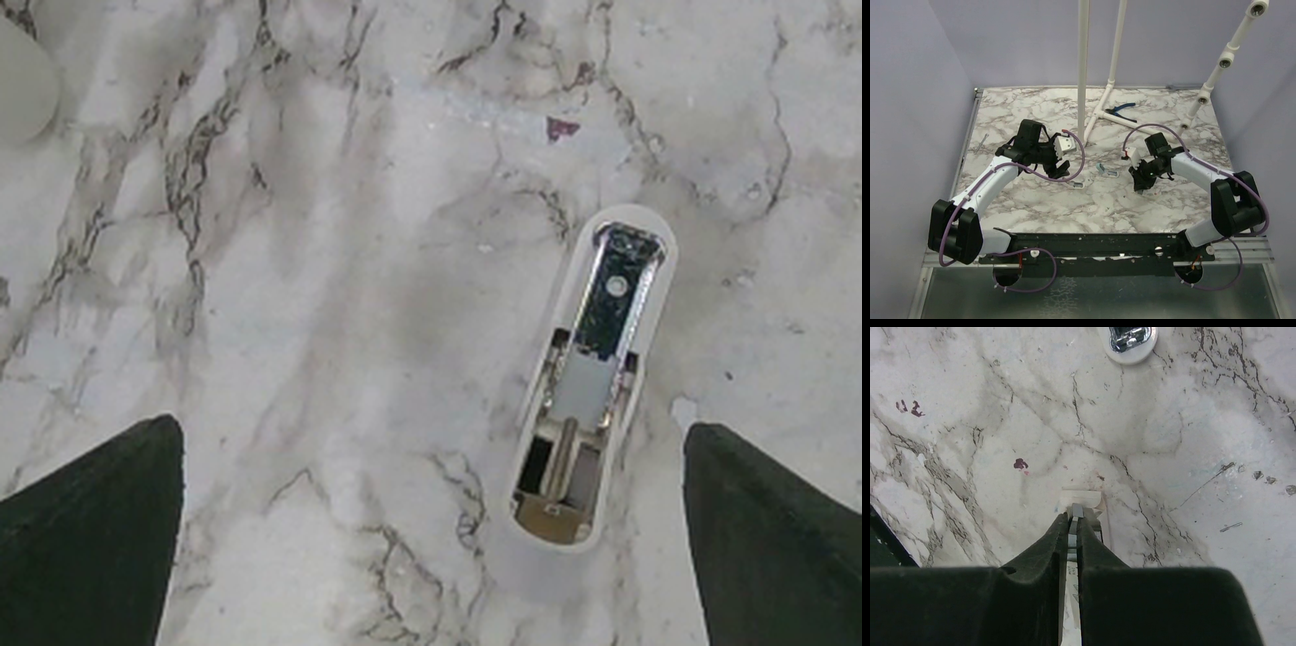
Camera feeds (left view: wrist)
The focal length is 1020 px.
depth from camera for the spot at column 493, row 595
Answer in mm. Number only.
278
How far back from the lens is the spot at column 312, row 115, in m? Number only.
0.290
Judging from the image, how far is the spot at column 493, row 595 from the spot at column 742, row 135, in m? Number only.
0.144
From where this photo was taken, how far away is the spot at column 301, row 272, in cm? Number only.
28.8
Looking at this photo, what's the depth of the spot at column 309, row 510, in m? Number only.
0.284
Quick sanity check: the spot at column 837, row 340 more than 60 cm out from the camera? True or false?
false
